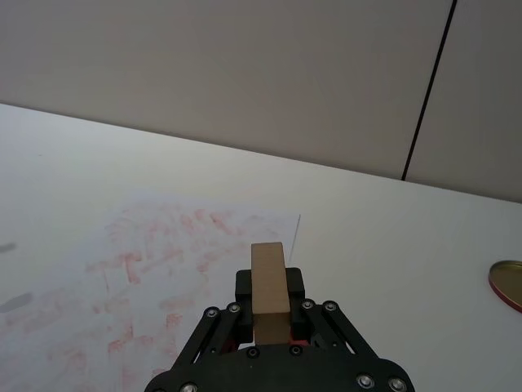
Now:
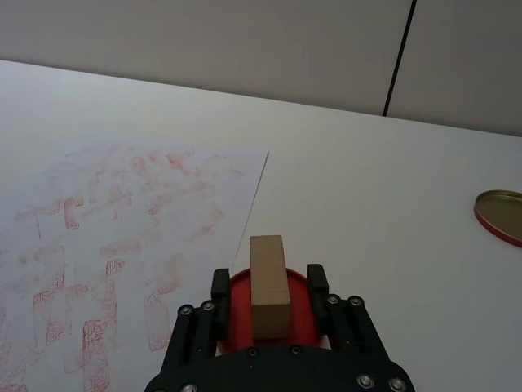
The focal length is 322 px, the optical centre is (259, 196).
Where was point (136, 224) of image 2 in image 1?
[189, 281]
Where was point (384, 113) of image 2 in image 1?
[403, 177]
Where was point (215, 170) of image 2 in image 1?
[254, 230]
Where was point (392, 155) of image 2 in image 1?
[412, 220]
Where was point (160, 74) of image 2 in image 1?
[200, 134]
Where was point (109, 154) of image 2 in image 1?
[160, 212]
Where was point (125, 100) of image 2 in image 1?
[170, 157]
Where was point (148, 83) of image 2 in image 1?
[189, 142]
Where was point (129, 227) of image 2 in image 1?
[183, 283]
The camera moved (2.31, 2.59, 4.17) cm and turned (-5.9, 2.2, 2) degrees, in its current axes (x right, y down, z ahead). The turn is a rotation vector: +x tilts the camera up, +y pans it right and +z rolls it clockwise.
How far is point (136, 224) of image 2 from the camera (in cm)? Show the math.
In image 1: (189, 281)
Lens distortion: small
Corrected for the turn = (189, 281) rotated by (5.9, -2.2, -2) degrees = (180, 249)
Shift in x = 180 - 136 = 44 px
Pixels from centre = 180 - 259 = -79 px
Depth = (focal length × move right - pixels from centre × move ahead) / shift = (322 × 2.31 - (-79) × 4.17) / 44 = (743.82 - (-329.43)) / 44 = 1073.25 / 44 = 24.4 cm
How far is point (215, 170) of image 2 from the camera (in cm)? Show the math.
In image 1: (254, 230)
Lens distortion: small
Corrected for the turn = (254, 230) rotated by (5.9, -2.2, -2) degrees = (242, 197)
Shift in x = 242 - 215 = 27 px
Pixels from centre = 242 - 259 = -17 px
Depth = (focal length × move right - pixels from centre × move ahead) / shift = (322 × 2.31 - (-17) × 4.17) / 27 = (743.82 - (-70.89)) / 27 = 814.71 / 27 = 30.2 cm
